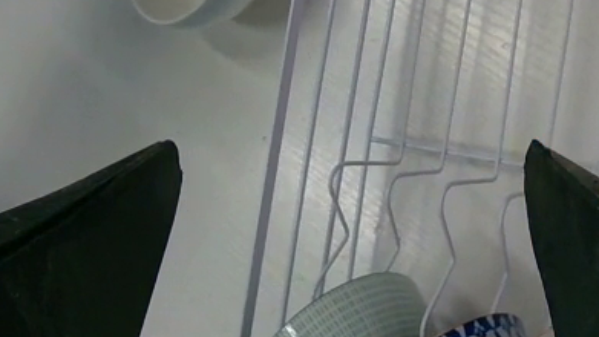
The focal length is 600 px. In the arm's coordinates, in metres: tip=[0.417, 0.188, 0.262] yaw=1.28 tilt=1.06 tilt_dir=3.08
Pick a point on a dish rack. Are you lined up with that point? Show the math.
Dish rack: pixel (500, 3)
Where the gripper would land if it went straight down: (517, 165)
Offset right in the image ≈ -0.007 m
Offset up in the image ≈ 0.103 m
Image right, in the arm's axes = (cos(yaw), sin(yaw)) = (cos(1.28), sin(1.28)) = (0.287, 0.958)
Image up, in the arm's axes = (-sin(yaw), cos(yaw)) = (-0.958, 0.287)
Move = offset right × image right + offset up × image up = -0.007 × (0.287, 0.958) + 0.103 × (-0.958, 0.287) = (-0.101, 0.023) m
Target = tip + move = (0.417, 0.188) + (-0.101, 0.023) = (0.316, 0.211) m
Distance to move = √((-0.101)² + 0.023²) = 0.104 m
Lined up (within 0.02 m)? 0.104 ≥ 0.02, so no
